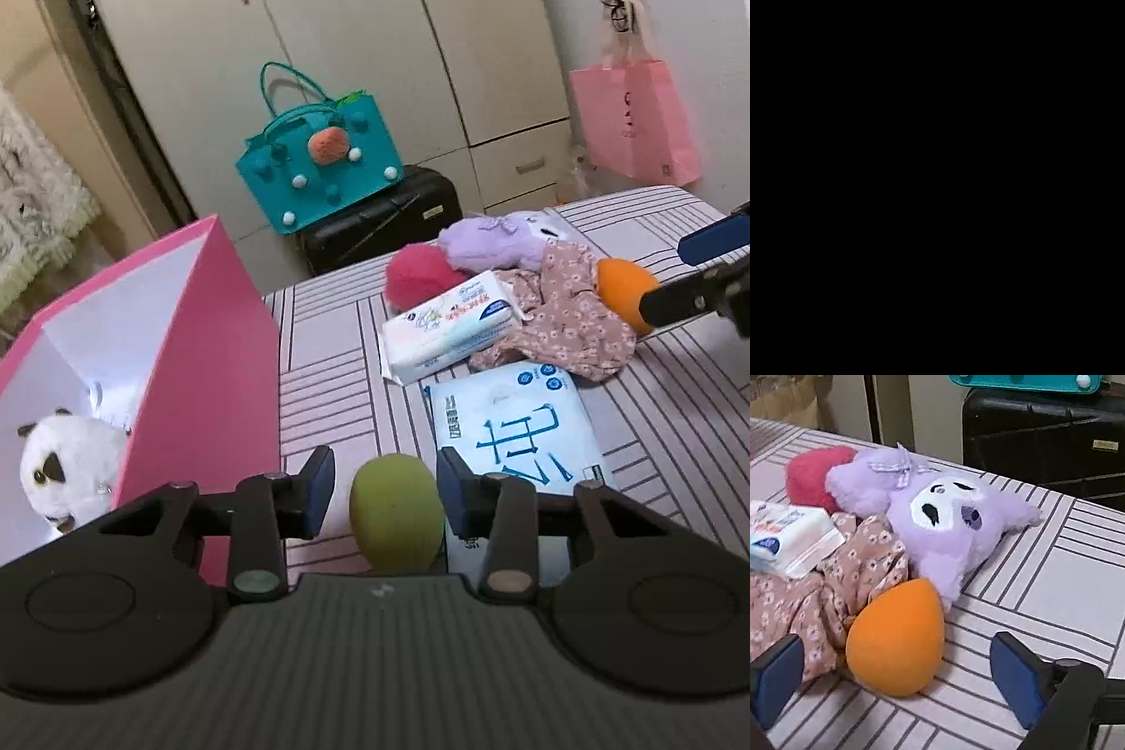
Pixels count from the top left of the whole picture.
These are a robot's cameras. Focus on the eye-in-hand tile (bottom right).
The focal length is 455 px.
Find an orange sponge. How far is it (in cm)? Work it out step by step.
Pixel: (897, 637)
Opposite edges: (895, 586), (895, 696)
Size in pixels = 696 - 586 = 110 px
Real size ≈ 4.6 cm
Depth = focal length · real size / size in pixels = 455 · 4.6 / 110 = 19.0 cm
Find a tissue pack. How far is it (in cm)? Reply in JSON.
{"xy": [775, 539], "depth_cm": 22.4}
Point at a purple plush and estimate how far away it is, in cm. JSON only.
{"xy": [945, 509], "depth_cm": 23.3}
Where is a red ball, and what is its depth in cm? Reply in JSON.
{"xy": [811, 478], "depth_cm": 27.4}
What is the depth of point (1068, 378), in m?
0.73
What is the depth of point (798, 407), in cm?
119.2
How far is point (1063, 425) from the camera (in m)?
0.75
